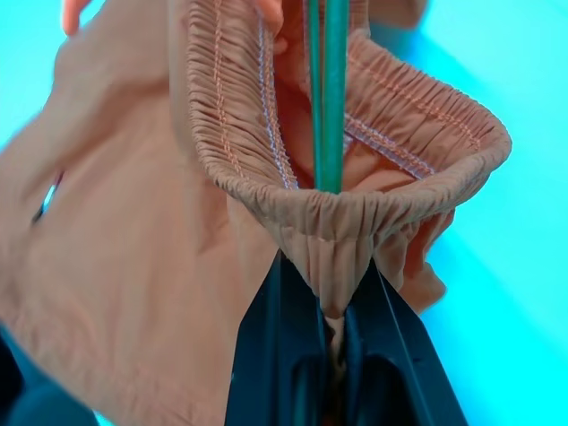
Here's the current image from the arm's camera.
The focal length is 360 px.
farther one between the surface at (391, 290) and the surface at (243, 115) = The surface at (243, 115)
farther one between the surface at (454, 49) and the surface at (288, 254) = The surface at (454, 49)
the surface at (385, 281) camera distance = 7 centimeters
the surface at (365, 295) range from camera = 6 centimeters
